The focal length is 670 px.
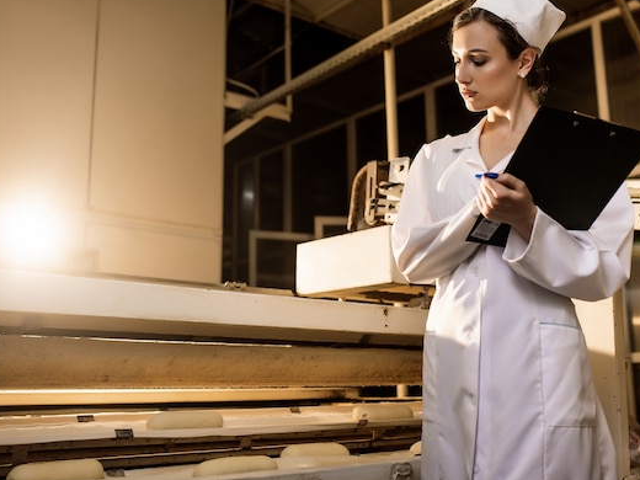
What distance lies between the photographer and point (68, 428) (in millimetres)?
1469

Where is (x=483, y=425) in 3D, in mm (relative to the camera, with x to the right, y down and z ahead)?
(286, 325, 1172)

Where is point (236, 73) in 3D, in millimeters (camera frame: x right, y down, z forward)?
(-699, -1404, 5660)

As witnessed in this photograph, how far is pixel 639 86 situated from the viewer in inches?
171

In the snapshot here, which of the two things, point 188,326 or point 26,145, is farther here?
point 26,145

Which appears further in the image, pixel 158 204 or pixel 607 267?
pixel 158 204

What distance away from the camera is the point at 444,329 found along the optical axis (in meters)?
1.27

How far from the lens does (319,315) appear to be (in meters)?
1.71

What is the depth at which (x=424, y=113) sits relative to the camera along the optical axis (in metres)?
6.01

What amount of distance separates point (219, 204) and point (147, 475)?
284 centimetres

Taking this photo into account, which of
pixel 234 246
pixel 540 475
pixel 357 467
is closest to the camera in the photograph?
pixel 540 475

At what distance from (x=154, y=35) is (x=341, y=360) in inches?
108

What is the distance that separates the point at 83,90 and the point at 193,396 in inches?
89.2

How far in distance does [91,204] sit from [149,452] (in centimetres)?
233

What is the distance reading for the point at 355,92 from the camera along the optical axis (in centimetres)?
629

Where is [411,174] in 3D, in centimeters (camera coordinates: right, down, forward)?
(19, -14, 141)

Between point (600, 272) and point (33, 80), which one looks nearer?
point (600, 272)

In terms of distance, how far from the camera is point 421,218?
135 centimetres

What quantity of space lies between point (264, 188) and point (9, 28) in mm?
4002

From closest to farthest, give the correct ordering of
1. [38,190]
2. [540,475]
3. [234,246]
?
[540,475], [38,190], [234,246]

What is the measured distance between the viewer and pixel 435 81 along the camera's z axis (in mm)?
5870

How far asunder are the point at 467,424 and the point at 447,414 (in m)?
0.05

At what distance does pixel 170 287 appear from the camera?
1473 millimetres
